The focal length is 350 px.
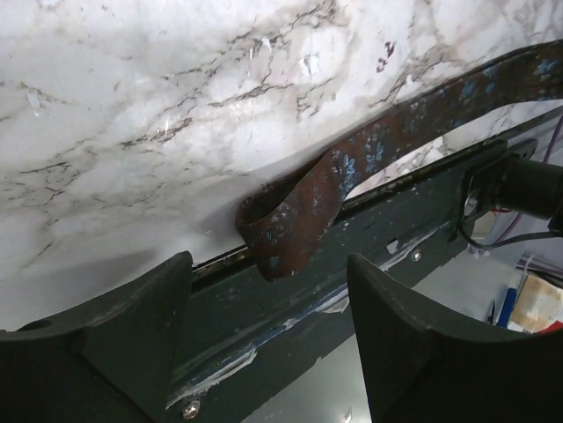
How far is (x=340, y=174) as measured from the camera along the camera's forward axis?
0.199 metres

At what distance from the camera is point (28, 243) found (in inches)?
4.79

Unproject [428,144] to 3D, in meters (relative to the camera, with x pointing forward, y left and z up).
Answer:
(0.287, -0.121, 0.059)

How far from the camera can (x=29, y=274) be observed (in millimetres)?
125

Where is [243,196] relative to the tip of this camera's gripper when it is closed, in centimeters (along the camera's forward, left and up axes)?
(2.8, 1.4, 2.9)

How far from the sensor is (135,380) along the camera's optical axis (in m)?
0.093

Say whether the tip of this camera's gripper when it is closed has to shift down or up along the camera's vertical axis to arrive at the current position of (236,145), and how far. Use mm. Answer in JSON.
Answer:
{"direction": "up", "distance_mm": 52}

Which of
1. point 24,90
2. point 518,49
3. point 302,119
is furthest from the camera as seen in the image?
point 518,49

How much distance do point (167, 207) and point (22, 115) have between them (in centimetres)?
6.1

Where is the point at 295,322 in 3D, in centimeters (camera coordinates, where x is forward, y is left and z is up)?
(24.6, -0.8, -7.6)

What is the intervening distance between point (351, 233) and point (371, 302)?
15.4 centimetres

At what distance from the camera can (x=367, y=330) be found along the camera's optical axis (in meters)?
0.114

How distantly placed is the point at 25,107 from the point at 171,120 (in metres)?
0.048

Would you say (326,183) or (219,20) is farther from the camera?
(326,183)

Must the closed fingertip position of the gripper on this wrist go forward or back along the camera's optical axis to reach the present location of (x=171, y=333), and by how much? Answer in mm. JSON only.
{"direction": "back", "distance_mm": 27}

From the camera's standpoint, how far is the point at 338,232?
0.246m

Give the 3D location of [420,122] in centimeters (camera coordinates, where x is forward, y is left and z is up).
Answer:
(24.5, -9.8, 6.7)

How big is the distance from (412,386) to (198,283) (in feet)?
0.420

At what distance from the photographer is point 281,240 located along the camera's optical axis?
0.526 feet

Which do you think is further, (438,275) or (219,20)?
(438,275)

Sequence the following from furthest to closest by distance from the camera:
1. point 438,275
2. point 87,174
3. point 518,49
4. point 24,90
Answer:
point 438,275, point 518,49, point 87,174, point 24,90

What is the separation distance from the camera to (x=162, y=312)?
4.40 inches

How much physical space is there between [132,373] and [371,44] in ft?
0.659

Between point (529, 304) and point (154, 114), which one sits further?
point (529, 304)

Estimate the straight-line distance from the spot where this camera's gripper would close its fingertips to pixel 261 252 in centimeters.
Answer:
1.3

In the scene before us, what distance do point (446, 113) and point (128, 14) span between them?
23.3 centimetres

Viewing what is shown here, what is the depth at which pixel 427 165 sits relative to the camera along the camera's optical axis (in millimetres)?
308
